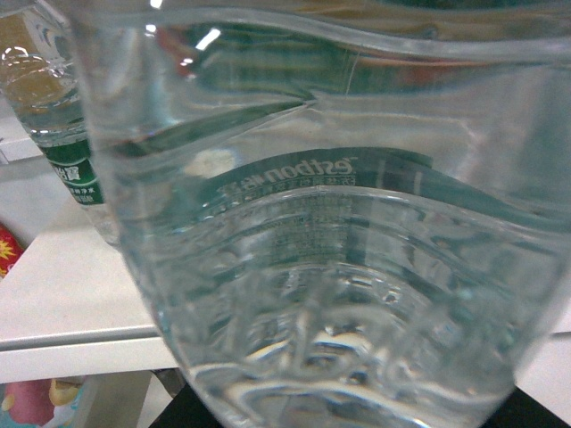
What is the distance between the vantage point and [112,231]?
31.0cm

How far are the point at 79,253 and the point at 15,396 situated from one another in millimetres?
290

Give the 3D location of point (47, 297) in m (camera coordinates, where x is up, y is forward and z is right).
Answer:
(-0.064, 0.307, -0.212)

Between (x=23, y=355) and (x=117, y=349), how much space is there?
0.254 ft

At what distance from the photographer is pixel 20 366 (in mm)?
278

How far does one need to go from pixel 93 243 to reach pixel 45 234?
0.073 m

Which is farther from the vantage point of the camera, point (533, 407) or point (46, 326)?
point (46, 326)

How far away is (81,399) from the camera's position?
477 mm

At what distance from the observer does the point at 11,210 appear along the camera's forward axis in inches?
24.81

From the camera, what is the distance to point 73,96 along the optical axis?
237 millimetres

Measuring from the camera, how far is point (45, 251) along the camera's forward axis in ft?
1.174

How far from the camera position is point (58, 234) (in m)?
0.378

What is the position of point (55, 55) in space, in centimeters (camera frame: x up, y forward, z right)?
(10.9, 22.7, -15.3)

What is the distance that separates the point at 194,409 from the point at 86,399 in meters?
0.516

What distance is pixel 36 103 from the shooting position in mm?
237

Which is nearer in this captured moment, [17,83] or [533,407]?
[533,407]

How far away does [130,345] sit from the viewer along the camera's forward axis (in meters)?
0.263

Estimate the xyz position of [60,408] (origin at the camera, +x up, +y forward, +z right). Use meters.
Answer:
(-0.243, 0.465, -0.304)

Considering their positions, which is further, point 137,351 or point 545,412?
point 137,351

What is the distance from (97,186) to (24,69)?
88 millimetres

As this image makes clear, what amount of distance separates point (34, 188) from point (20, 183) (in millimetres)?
21
